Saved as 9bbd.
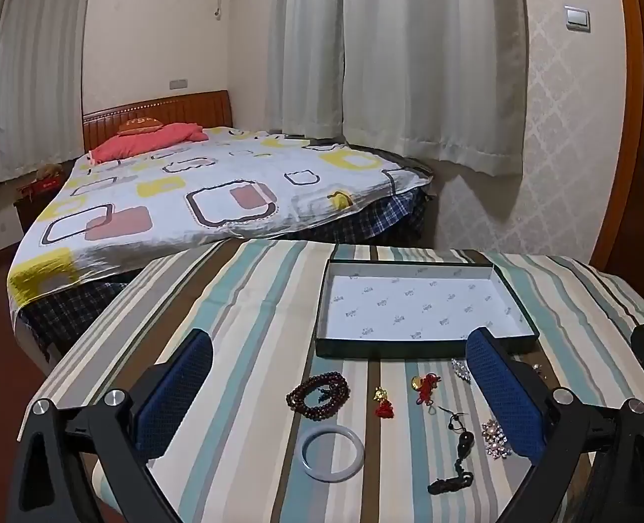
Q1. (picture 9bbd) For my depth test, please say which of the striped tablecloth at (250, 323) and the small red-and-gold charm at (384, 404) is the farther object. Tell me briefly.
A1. The striped tablecloth is the farther one.

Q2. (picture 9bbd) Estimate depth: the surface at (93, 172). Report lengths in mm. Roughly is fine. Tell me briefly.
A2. I'd estimate 1417 millimetres.

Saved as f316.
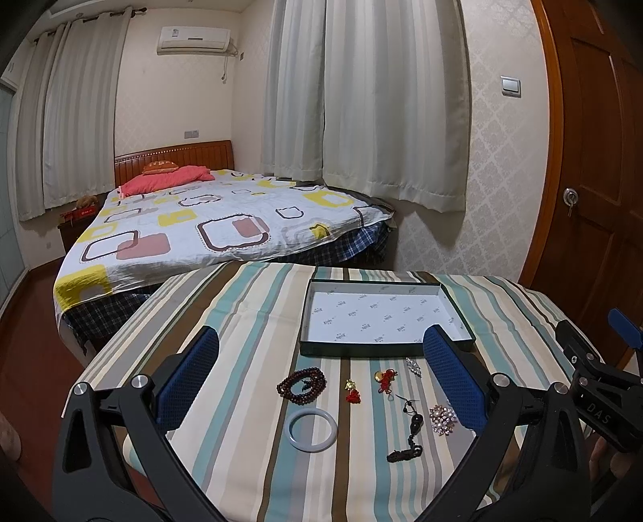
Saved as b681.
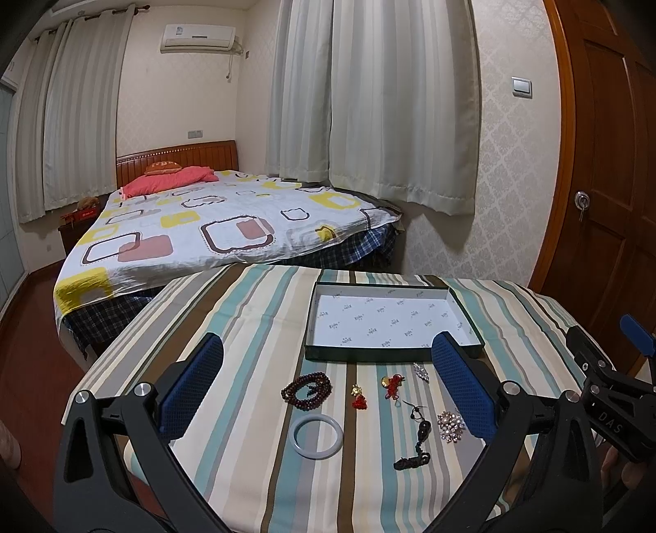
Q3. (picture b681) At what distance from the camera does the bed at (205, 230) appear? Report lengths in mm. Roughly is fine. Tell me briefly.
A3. I'd estimate 835 millimetres.

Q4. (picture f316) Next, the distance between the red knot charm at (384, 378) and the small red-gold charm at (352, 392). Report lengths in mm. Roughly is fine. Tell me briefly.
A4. My estimate is 57 millimetres.

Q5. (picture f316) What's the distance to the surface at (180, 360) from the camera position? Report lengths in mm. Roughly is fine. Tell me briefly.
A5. 79 millimetres, roughly.

